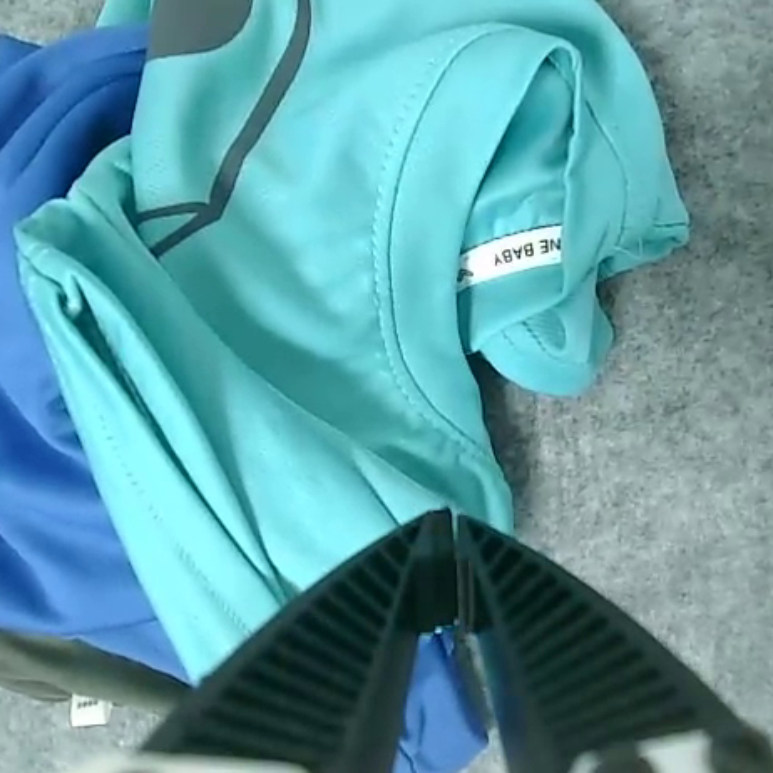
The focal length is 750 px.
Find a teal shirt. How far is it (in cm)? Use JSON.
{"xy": [357, 196], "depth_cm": 18.3}
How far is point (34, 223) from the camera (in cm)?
15.2
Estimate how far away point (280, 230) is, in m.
0.180
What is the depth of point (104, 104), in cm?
18.1
